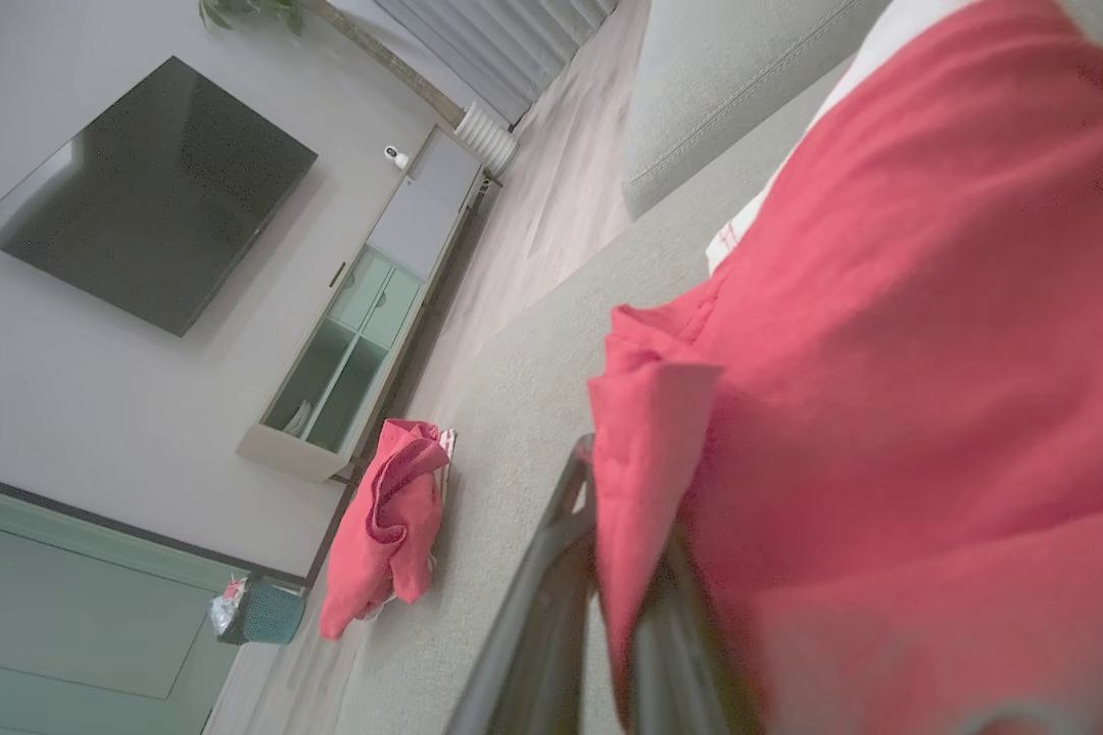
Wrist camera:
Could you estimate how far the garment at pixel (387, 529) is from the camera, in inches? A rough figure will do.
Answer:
around 14 in
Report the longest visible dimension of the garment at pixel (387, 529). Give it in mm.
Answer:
around 167 mm
